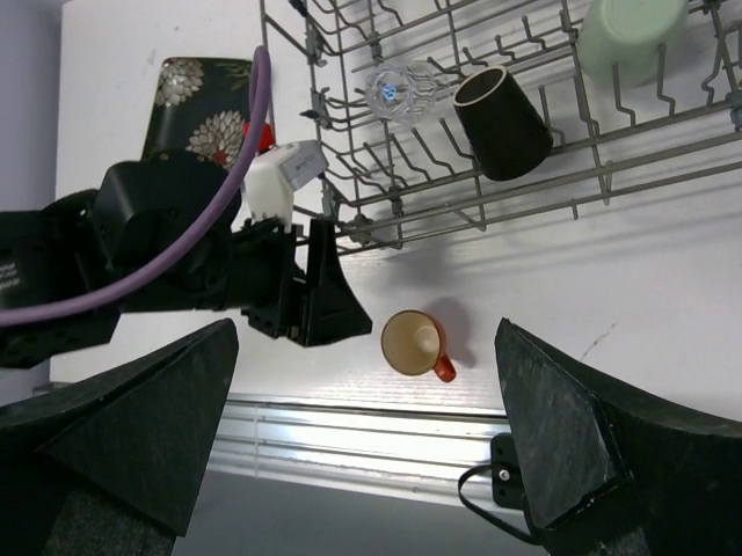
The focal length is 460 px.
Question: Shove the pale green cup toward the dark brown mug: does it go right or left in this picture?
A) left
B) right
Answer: A

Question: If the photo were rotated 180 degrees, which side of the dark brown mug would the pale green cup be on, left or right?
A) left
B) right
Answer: A

